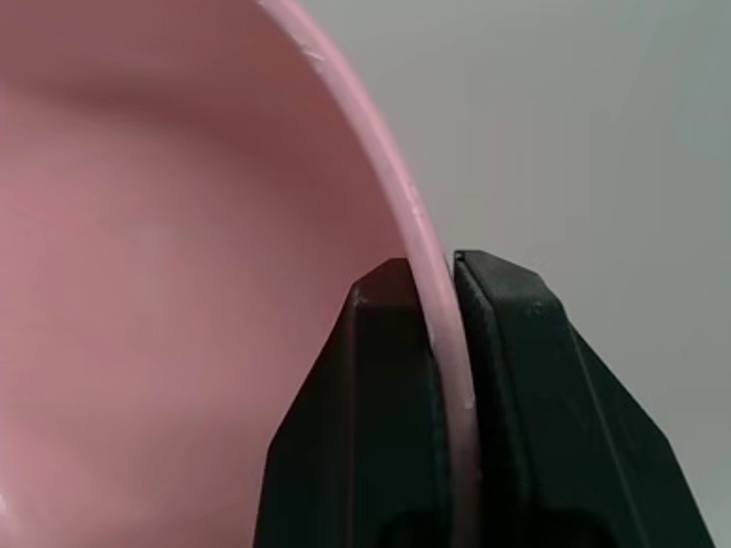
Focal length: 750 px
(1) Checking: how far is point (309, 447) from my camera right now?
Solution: 0.07 m
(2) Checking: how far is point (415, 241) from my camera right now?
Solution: 0.08 m
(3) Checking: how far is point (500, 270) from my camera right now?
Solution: 0.08 m
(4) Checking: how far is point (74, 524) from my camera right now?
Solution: 0.14 m
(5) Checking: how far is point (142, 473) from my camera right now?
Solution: 0.13 m
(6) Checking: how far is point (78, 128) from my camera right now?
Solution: 0.12 m
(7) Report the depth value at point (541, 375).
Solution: 0.07 m
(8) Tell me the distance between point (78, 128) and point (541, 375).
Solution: 0.09 m
